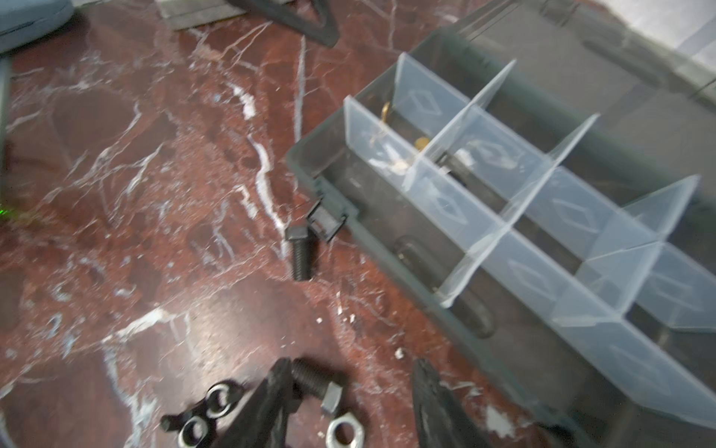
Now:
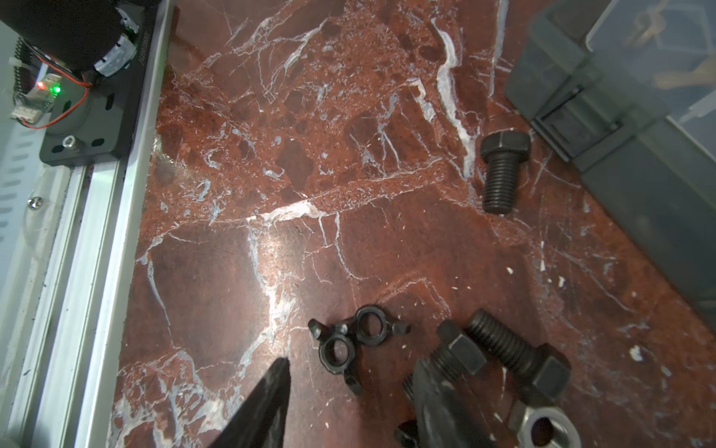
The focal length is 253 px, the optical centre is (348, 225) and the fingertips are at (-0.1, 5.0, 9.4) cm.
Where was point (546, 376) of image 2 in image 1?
[328, 397]
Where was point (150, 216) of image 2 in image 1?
out of view
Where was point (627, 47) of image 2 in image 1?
[366, 149]
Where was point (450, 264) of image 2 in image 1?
[278, 328]
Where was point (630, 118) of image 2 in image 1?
[347, 213]
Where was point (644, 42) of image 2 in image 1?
[370, 147]
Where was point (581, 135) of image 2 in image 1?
[332, 223]
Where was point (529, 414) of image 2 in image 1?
[332, 424]
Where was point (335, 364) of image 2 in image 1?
[193, 443]
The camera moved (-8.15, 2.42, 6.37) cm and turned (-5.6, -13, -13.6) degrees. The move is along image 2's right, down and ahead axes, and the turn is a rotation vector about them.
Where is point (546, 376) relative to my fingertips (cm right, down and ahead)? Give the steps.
Match in image 1: (328, 397)
Lens distortion: small
Corrected for the turn = (328, 397) rotated by (5.6, 13, 13.6) degrees = (350, 360)
Shift in x = 350 − 546 = -196 px
Pixels from centre = 350 − 348 = 2 px
Depth = (focal length × move right − pixels from centre × move ahead) / shift = (253 × (-8.15) − 2 × 6.37) / (-196) = (-2061.95 − 12.74) / (-196) = -2074.69 / (-196) = 10.6 cm
Right of the camera ≈ 8.3 cm
Down from the camera ≈ 5.9 cm
From the fingertips = (right, down, depth) − fingertips = (8.3, 5.9, 10.6) − (-0.1, 5.0, 9.4) = (8.4, 0.9, 1.2) cm
Between the fingers? no
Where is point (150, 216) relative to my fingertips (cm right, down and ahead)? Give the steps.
Match in image 1: out of view, so can't triangulate
Depth ≈ 18.3 cm
Right of the camera = (x − centre x) × depth / focal length = (150 − 348) × 18.3 / 253 = -14.3 cm
Down from the camera = (y − centre y) × depth / focal length = (216 − 225) × 18.3 / 253 = -0.7 cm
From the fingertips = (right, down, depth) − fingertips = (-14.3, -0.7, 18.3) − (-0.1, 5.0, 9.4) = (-14.2, -5.7, 8.9) cm
Between the fingers? no
